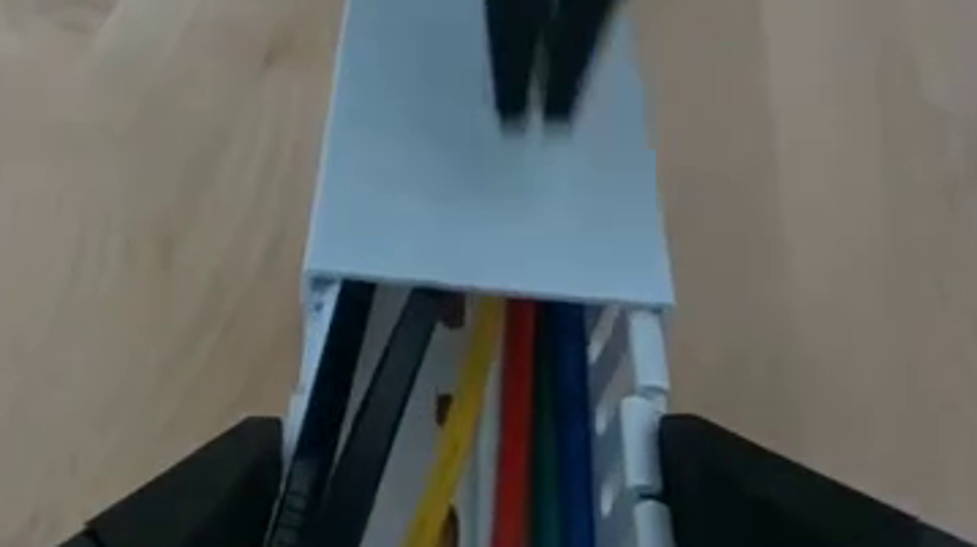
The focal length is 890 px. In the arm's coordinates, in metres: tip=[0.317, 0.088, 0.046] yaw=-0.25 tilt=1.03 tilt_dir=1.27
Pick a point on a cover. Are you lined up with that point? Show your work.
Cover: pixel (493, 183)
Going straight down, the gripper lands at: (468, 498)
Error right in the image ≈ 0.002 m
Error up in the image ≈ 0.034 m
Image right, in the arm's axes = (cos(yaw), sin(yaw)) = (cos(-0.25), sin(-0.25)) = (0.969, -0.247)
Image up, in the arm's axes = (-sin(yaw), cos(yaw)) = (0.247, 0.969)
Move = error right × image right + error up × image up = 0.002 × (0.969, -0.247) + 0.034 × (0.247, 0.969) = (0.010, 0.032) m
Target = tip + move = (0.317, 0.088) + (0.010, 0.032) = (0.327, 0.120) m
Distance to move = √(0.010² + 0.032²) = 0.034 m
Lined up (within 0.02 m)? 0.034 ≥ 0.02, so no
